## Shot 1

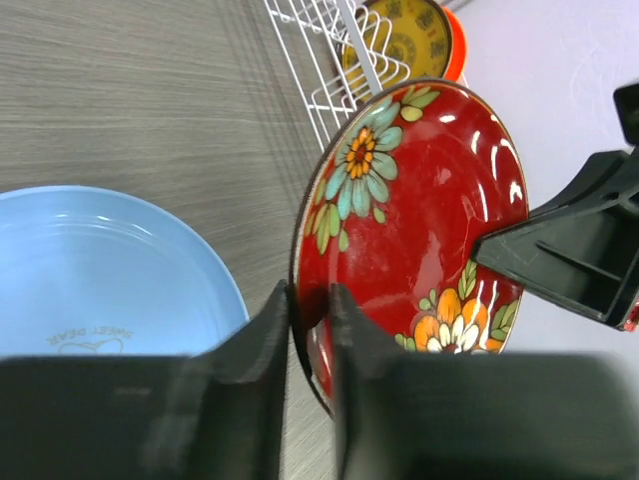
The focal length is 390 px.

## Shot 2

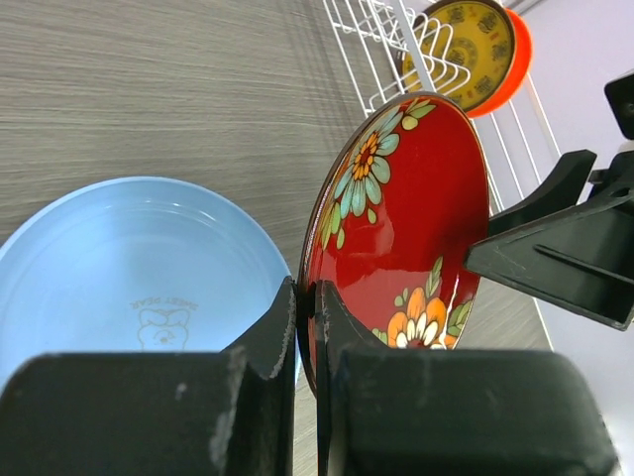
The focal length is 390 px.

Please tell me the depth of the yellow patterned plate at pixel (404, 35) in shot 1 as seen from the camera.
approximately 496 mm

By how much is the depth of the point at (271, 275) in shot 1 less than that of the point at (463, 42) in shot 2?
151 mm

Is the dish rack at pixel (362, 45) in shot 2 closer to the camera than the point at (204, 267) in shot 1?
no

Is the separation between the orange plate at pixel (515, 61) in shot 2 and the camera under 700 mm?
yes

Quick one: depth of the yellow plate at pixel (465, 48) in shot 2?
approximately 497 mm

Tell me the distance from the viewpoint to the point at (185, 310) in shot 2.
approximately 269 mm

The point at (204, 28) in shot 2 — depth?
approximately 353 mm

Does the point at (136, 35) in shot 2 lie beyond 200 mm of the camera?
yes

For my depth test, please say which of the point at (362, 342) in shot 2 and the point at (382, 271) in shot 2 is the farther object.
the point at (382, 271) in shot 2

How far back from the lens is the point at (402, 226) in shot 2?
approximately 196 mm

